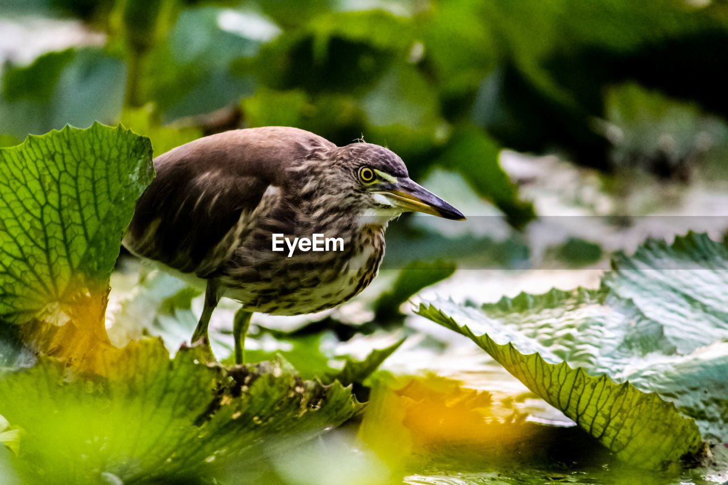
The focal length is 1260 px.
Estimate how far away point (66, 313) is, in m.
0.949
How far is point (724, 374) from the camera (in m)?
1.060
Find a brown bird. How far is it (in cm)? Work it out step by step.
Position in the image: (265, 208)
Edges: (126, 235), (455, 208)
Apparent span = sqrt((455 - 126)^2 + (235 - 208)^2) = 330 px
True span: about 26.9 cm
Distance = focal length * true span / apparent span = 1260 * 26.9 / 330 = 102.7 cm
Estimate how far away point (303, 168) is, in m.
1.027
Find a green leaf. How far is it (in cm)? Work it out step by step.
Position in the image: (592, 399)
Edges: (420, 306), (695, 452)
Apparent span = sqrt((695 - 420)^2 + (452 - 306)^2) = 311 px
True span: about 24.2 cm
Distance = focal length * true span / apparent span = 1260 * 24.2 / 311 = 98.0 cm
